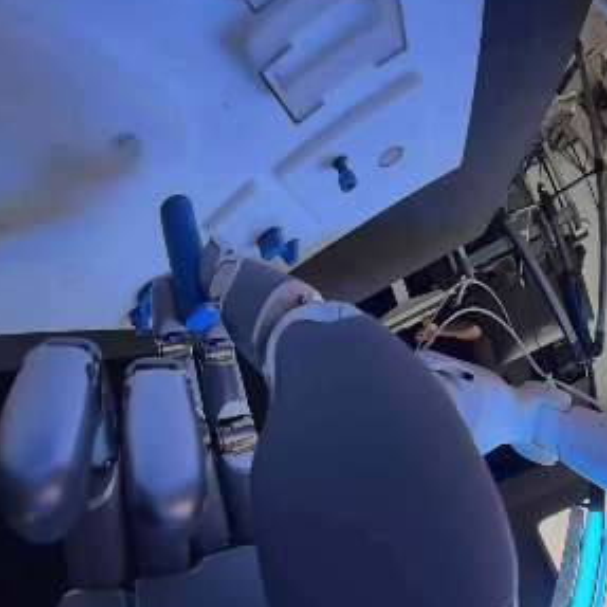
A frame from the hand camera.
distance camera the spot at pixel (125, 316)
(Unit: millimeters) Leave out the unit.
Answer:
267
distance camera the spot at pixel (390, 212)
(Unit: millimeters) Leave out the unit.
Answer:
350
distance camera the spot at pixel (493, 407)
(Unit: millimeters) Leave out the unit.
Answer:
326
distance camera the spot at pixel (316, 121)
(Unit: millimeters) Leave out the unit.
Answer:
176
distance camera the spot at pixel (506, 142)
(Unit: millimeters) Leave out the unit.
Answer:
288
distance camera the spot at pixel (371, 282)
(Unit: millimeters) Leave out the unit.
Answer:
613
